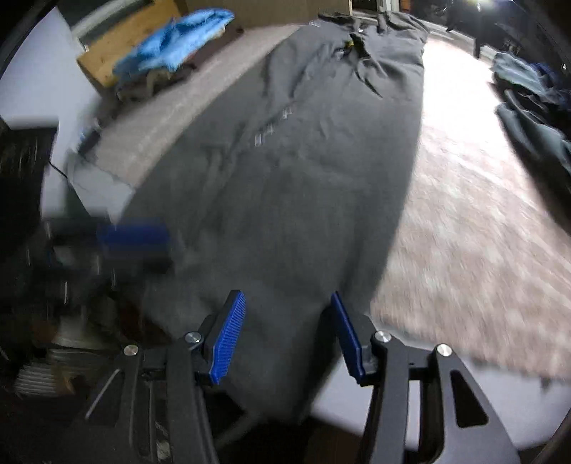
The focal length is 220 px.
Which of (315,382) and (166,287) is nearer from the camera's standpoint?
(315,382)

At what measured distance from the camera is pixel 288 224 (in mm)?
143

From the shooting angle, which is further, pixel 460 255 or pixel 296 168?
pixel 296 168

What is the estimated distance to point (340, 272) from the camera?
4.98 inches

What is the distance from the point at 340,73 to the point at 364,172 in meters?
0.150

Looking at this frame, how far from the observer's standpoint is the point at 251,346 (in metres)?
0.123

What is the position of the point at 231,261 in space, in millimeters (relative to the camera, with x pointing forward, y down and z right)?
(145, 15, -37)

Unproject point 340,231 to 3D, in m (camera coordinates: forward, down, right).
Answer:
(0.134, -0.005, 0.035)

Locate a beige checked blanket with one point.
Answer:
[481, 221]

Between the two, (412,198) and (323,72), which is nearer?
(412,198)

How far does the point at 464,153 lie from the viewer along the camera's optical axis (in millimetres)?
125

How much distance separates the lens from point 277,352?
11.9cm

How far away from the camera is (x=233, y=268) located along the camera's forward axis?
0.143m

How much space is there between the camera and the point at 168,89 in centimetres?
33.0

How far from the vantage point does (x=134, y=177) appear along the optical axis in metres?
0.228

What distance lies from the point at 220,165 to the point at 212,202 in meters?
0.037

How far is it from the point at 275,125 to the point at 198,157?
8.1 centimetres

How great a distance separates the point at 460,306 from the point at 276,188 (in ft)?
0.488
